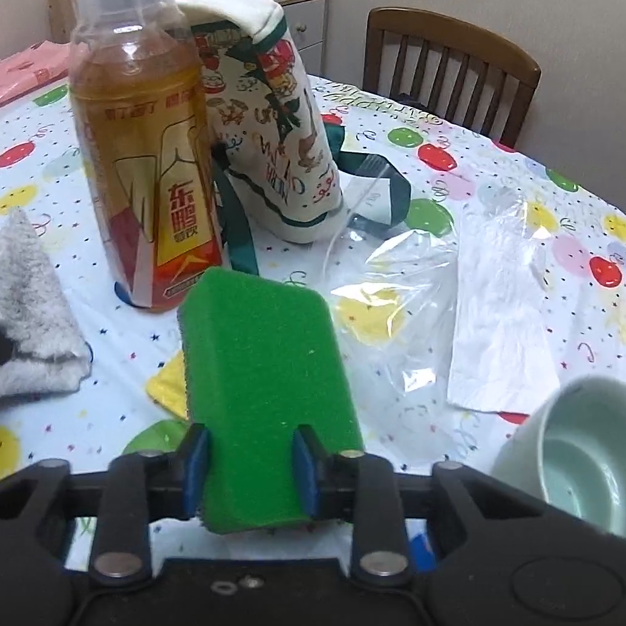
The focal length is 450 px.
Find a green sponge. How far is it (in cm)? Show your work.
Location: (264, 366)
Edge pixels: (188, 404), (347, 383)
Span in the image = √((347 - 188)² + (404 - 383)²) = 160 px
True span ≈ 6.5 cm
Distance = focal length · true span / span in the image = 450 · 6.5 / 160 = 18.3 cm
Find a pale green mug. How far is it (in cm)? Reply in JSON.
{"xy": [593, 453], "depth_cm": 16.5}
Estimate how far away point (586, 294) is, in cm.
27.3
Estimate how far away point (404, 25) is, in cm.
83.1
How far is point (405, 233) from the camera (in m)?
0.303
